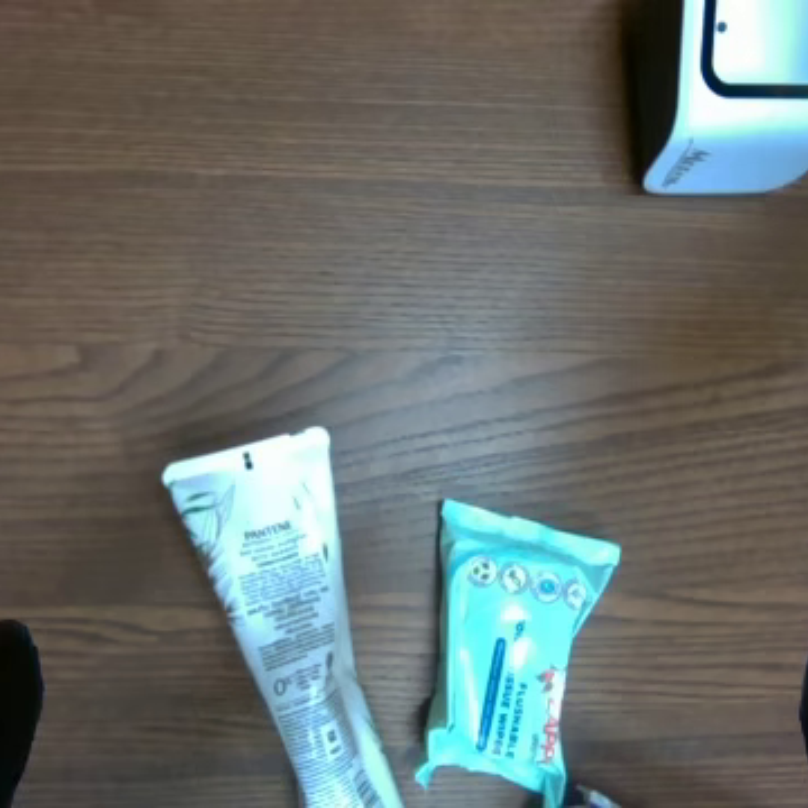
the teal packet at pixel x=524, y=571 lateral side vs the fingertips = Right.
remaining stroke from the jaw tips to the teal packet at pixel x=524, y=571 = 20 cm.
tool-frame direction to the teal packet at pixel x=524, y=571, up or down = Down.
